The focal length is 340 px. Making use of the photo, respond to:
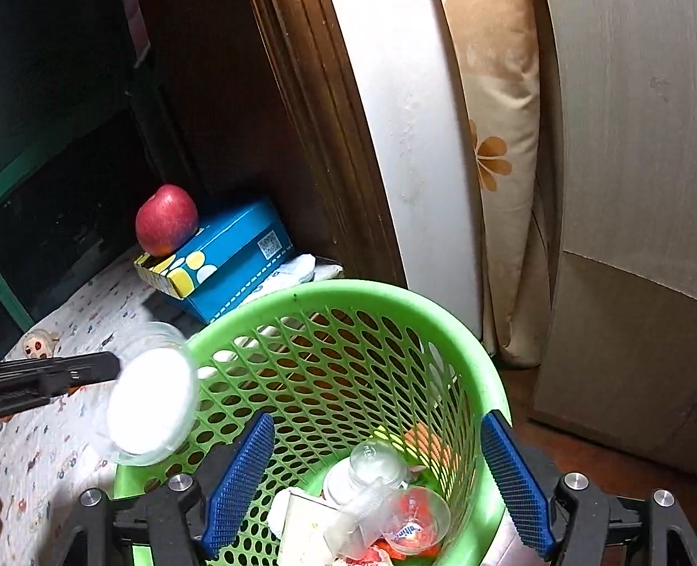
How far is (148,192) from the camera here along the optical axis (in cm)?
85.4

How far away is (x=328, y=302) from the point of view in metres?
0.276

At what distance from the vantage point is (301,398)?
33.2 cm

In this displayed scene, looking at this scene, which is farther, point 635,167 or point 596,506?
point 635,167

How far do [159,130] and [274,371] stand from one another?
34.63 inches

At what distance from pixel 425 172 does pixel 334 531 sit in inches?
19.50

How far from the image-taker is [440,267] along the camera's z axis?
1.974 feet

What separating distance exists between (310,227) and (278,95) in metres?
0.163

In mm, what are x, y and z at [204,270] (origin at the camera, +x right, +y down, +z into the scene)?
(-159, -17, 349)

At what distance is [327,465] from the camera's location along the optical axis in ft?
1.239

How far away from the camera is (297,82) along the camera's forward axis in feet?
0.940

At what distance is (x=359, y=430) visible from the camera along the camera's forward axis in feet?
1.187

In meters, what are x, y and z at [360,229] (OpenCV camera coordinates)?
(0.014, -0.063, 0.395)

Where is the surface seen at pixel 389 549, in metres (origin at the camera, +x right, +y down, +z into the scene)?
(0.035, 0.258, 0.253)

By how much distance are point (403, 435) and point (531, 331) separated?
587mm

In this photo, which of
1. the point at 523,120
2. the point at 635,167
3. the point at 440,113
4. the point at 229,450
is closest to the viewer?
the point at 229,450

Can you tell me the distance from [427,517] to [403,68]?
555 mm

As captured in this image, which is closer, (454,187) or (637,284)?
(637,284)

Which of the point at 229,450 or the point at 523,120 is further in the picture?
the point at 523,120

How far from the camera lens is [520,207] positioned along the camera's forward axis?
524 millimetres

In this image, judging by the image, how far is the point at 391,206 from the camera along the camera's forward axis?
0.453 metres

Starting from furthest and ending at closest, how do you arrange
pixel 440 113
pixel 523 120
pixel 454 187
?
pixel 454 187
pixel 440 113
pixel 523 120

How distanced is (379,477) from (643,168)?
47.0cm
